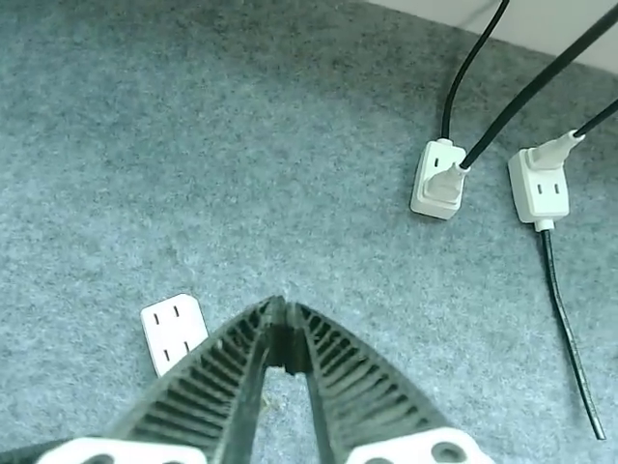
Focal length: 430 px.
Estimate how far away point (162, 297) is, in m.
0.256
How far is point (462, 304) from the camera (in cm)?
26.8
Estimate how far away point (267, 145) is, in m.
0.290
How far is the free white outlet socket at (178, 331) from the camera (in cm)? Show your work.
True size ≈ 3.0 cm
Opposite edges: (147, 342), (203, 323)
Size in the image = √((203 - 147)² + (342 - 323)²) = 59 px
Depth = focal length · true size / size in the image = 430 · 3.0 / 59 = 21.9 cm
